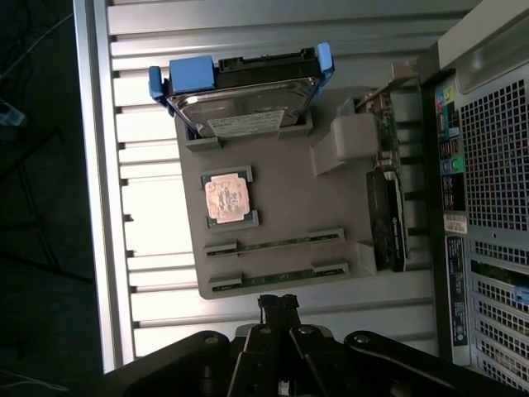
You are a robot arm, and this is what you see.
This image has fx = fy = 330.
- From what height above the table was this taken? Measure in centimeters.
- About 36.0 centimetres
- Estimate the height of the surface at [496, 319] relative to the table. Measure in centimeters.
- About 5.8 centimetres
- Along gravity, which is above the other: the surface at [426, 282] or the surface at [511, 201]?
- The surface at [511, 201]
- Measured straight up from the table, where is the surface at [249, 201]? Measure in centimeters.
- About 2.1 centimetres
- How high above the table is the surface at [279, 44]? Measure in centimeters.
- About 0.0 centimetres
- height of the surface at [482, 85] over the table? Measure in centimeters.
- About 8.8 centimetres
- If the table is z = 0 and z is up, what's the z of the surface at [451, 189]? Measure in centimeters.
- About 3.2 centimetres
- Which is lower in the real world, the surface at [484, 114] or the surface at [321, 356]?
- The surface at [484, 114]
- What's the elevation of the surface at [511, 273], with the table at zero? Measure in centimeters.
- About 8.1 centimetres
